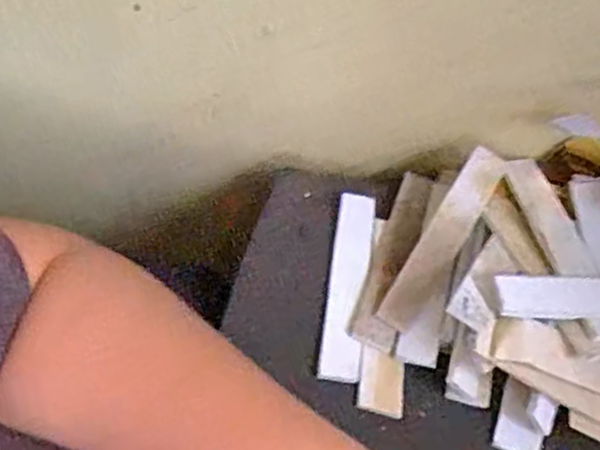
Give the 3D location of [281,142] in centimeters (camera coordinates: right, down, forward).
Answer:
(-1.1, -5.3, 41.1)

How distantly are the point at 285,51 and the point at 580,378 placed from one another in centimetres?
21.7

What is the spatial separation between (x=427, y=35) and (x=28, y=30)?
0.799 ft

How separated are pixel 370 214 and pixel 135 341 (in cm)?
15.5

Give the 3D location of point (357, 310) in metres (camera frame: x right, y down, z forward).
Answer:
(0.030, 0.043, 0.349)

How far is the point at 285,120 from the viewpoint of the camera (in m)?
0.396

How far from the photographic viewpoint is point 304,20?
1.074 feet

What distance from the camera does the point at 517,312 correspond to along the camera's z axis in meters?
0.308

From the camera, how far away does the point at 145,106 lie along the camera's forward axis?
0.427m

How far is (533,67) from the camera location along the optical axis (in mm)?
315

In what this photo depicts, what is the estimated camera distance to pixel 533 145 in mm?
359

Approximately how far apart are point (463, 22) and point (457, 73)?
0.033m

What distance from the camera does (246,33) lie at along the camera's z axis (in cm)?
35.0

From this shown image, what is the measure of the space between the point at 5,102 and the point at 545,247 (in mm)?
359

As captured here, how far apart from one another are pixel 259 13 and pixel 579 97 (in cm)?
16.5

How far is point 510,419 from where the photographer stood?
334 millimetres

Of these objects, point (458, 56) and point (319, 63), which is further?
point (319, 63)

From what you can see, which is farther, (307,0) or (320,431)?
(307,0)

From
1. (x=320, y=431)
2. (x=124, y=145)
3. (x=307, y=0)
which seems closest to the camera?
(x=320, y=431)

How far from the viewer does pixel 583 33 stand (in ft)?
0.964

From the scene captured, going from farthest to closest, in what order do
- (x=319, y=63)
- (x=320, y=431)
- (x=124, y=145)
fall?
1. (x=124, y=145)
2. (x=319, y=63)
3. (x=320, y=431)

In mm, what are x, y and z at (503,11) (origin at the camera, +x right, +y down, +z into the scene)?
(92, -96, 292)
